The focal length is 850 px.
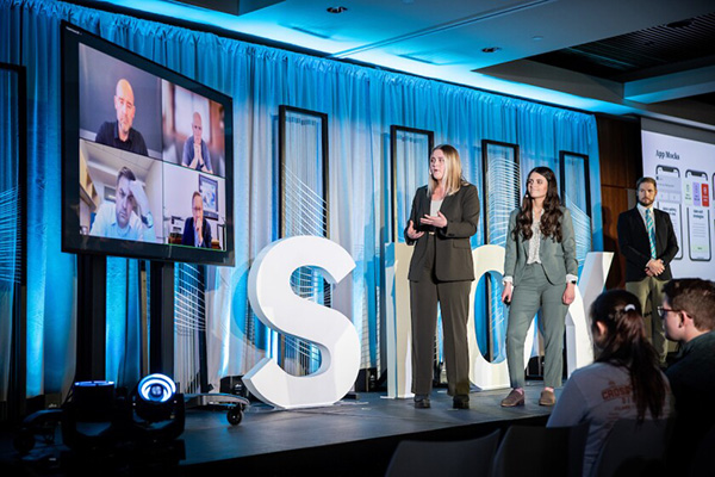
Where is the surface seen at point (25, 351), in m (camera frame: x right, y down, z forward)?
(-1.70, 0.58, 4.35)

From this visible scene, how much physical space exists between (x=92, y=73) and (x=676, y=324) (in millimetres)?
2648

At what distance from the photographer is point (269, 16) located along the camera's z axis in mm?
5488

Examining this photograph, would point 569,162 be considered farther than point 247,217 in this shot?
Yes

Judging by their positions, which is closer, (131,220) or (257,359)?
(131,220)

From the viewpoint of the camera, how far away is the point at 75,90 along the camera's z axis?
12.0 ft

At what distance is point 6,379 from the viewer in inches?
182

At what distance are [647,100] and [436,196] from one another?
4.35 metres

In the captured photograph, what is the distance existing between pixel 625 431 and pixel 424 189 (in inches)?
119

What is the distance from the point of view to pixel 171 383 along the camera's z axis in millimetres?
3486

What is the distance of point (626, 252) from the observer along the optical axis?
700cm

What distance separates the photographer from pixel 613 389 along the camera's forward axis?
2.34 m

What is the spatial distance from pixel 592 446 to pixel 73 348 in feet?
11.4

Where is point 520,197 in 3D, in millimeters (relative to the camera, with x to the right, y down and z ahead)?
(1494, -378, 7785)

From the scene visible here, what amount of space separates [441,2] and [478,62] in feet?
4.47

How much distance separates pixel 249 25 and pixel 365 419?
2.82m

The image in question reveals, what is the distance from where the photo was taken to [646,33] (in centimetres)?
729

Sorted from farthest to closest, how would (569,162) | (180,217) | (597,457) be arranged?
(569,162)
(180,217)
(597,457)

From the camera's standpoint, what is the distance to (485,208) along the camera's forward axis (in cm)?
738

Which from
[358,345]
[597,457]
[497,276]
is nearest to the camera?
[597,457]

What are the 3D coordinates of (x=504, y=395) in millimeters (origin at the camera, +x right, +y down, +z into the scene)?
(1006, 1071, 5793)

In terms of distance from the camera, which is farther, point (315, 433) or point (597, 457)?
point (315, 433)

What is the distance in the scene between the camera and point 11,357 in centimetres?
467
